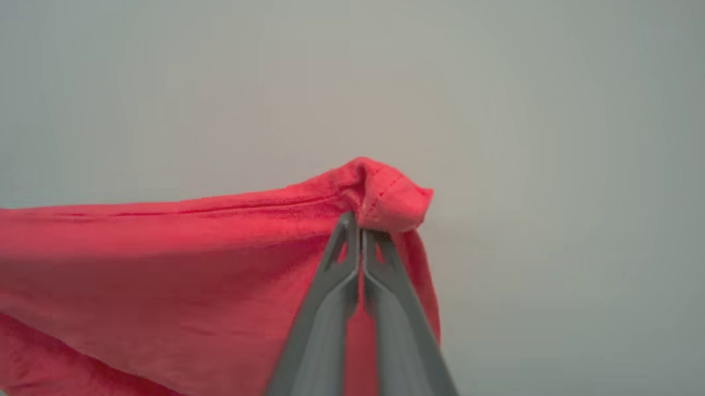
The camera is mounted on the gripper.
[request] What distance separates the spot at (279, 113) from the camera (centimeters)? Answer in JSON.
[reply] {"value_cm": 27.2}
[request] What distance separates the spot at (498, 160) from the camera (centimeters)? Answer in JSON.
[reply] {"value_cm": 24.6}
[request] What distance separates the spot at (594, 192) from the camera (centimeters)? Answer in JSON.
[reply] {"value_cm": 24.4}
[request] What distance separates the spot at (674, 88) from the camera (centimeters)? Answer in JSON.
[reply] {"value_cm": 19.7}
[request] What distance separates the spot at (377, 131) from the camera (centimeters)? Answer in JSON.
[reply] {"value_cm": 25.3}
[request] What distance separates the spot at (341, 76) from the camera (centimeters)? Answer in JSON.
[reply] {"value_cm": 23.6}
